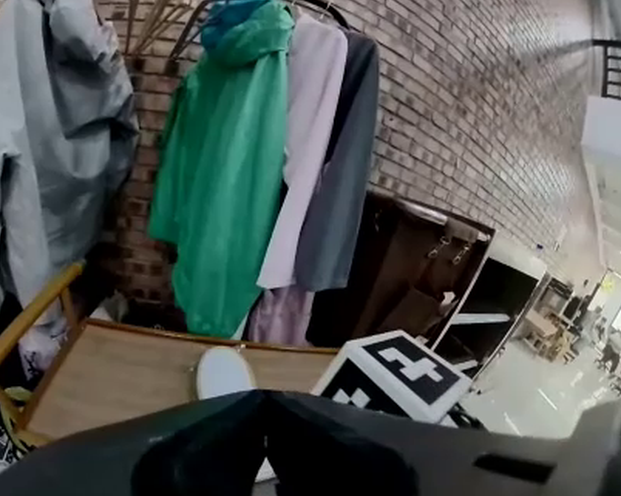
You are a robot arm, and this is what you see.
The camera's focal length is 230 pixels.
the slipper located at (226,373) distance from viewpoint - 38 centimetres
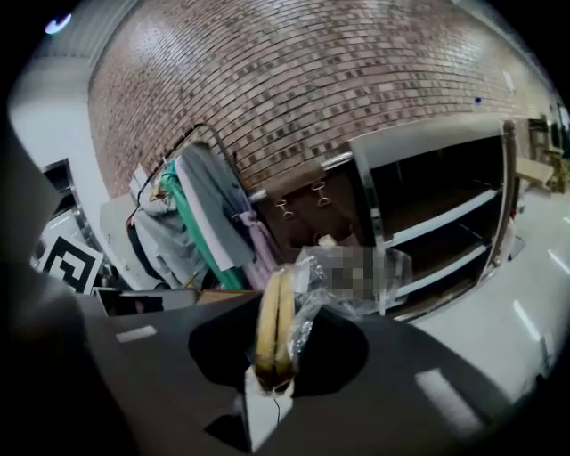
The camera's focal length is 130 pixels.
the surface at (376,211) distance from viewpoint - 30 centimetres
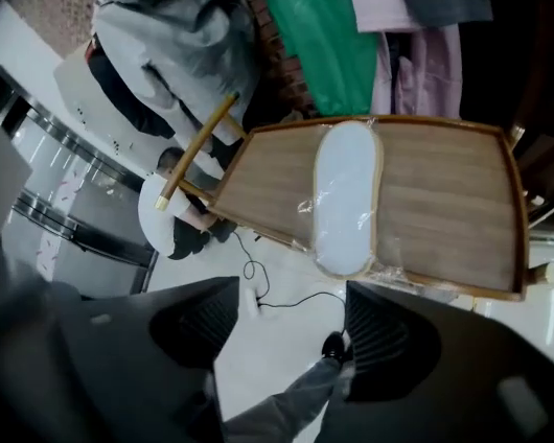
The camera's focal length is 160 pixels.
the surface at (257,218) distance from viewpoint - 34 centimetres
